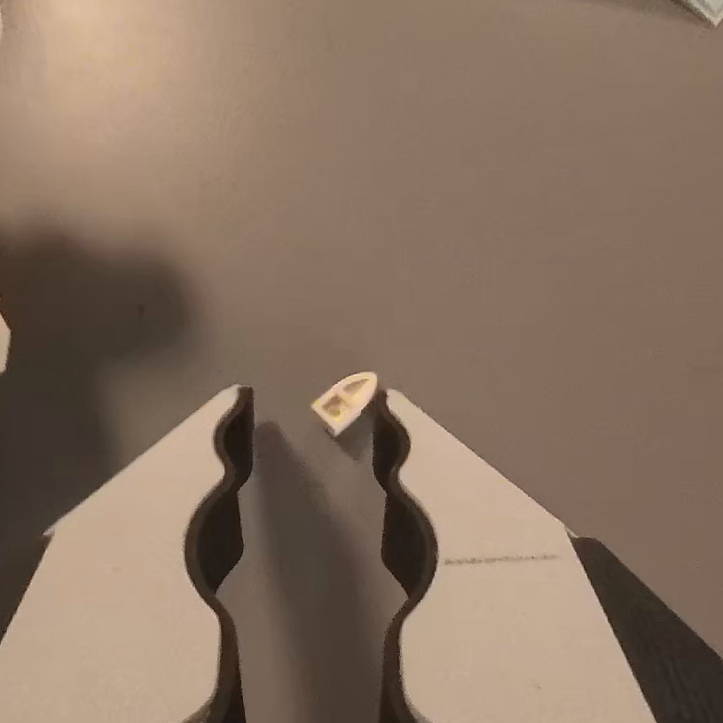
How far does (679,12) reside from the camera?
171mm

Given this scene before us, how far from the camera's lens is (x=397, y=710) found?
0.225 feet

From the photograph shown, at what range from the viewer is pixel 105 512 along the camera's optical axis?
0.095 metres

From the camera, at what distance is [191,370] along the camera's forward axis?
0.162m

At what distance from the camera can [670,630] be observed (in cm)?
8.0

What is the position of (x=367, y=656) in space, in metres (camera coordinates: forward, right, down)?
(0.147, 0.001, 0.065)

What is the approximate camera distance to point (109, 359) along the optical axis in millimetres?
163

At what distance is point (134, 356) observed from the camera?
0.163 m

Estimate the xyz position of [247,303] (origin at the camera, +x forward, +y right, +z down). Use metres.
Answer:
(0.164, -0.027, -0.011)

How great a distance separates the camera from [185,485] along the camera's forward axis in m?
0.102

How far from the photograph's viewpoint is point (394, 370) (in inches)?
6.27
